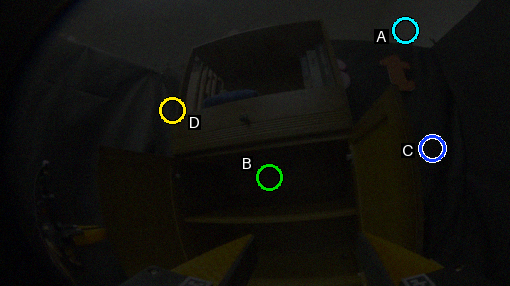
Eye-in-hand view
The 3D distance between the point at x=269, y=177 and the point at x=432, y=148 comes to 82.3 cm.
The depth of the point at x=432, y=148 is 63.9 cm.
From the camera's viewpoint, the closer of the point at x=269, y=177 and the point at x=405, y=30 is the point at x=269, y=177.
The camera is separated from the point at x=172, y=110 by 103.1 cm.
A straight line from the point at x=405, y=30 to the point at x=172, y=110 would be 202.8 cm long.
